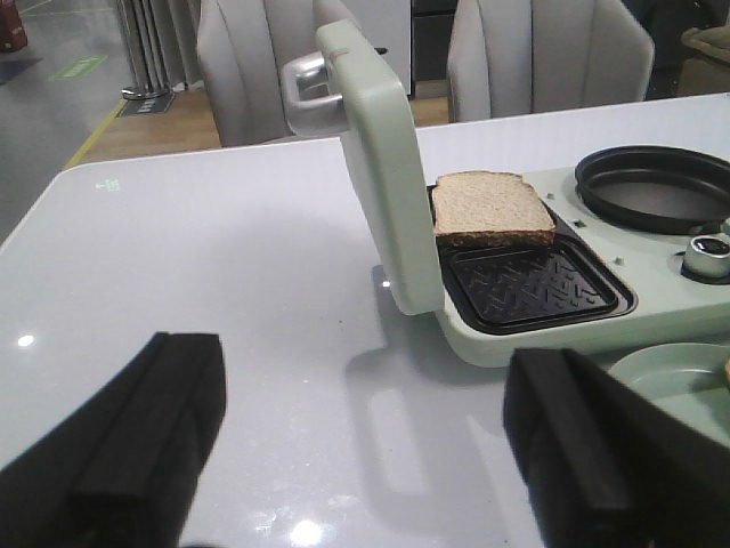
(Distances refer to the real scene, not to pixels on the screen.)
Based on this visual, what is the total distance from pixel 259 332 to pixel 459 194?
23.7 centimetres

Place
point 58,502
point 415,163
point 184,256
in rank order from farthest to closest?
point 184,256
point 415,163
point 58,502

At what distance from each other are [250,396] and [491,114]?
110.6 centimetres

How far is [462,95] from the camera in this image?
4.206ft

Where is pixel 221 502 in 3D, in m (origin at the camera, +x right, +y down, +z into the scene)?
(-0.095, 0.166, 0.370)

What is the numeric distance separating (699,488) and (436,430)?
0.358 metres

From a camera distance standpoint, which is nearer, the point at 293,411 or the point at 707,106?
the point at 293,411

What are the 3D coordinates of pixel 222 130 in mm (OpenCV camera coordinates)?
(-407, -335, 1596)

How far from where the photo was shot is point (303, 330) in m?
0.509

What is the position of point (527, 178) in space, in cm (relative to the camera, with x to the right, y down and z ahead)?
(17.6, -7.6, 61.0)

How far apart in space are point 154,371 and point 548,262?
1.429ft

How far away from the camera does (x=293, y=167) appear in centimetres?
82.2

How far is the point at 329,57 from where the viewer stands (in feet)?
1.347

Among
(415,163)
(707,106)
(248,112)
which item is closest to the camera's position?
(415,163)

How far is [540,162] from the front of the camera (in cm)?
78.7

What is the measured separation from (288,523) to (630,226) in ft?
1.253

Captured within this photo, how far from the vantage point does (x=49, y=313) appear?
1.821 ft

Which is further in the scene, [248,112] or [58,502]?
[248,112]

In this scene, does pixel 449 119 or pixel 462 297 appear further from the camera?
pixel 449 119

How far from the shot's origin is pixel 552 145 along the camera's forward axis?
0.835 meters

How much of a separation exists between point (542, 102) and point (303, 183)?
33.37 inches

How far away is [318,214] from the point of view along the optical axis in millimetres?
698

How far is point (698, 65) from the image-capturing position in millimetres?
1673
